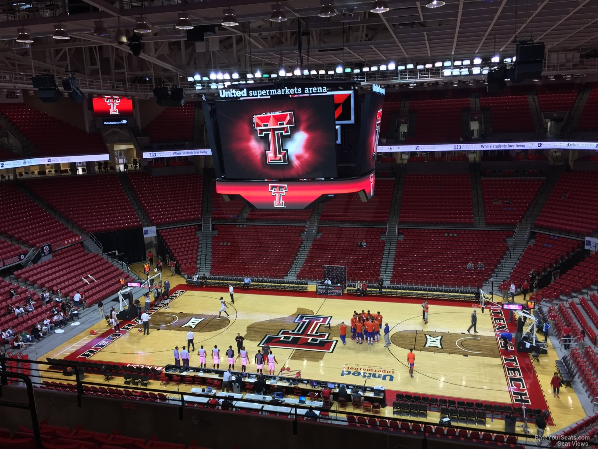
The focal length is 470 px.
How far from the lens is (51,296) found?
922 inches

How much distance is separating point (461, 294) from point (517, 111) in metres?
17.1

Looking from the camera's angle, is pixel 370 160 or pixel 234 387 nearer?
pixel 370 160

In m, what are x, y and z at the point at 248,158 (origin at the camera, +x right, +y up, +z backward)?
(-1.33, 1.74, -12.55)

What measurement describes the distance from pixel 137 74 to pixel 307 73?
11.5 metres

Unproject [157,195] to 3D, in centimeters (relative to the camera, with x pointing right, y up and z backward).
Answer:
(-1044, 217, -3503)

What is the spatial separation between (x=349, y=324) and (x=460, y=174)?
675 inches

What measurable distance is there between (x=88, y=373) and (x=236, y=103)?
12.1 m

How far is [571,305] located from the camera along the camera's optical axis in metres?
20.8

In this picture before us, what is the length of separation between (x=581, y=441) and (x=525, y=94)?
3408cm

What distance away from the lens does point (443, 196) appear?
105 feet

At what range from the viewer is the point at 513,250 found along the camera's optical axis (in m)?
27.4

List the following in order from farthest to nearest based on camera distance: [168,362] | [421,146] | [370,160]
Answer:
1. [421,146]
2. [168,362]
3. [370,160]

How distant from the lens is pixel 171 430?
28.2ft

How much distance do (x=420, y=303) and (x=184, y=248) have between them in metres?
15.8

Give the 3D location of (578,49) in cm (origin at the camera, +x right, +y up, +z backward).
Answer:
(1664, 1041, -2825)

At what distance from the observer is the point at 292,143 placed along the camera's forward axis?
12.1 meters

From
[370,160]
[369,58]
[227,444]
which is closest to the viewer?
[227,444]

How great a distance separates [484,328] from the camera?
828 inches

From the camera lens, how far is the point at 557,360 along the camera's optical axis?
17.4 m

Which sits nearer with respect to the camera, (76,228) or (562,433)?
(562,433)

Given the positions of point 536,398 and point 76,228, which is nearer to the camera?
point 536,398

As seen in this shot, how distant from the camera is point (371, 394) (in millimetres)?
14656
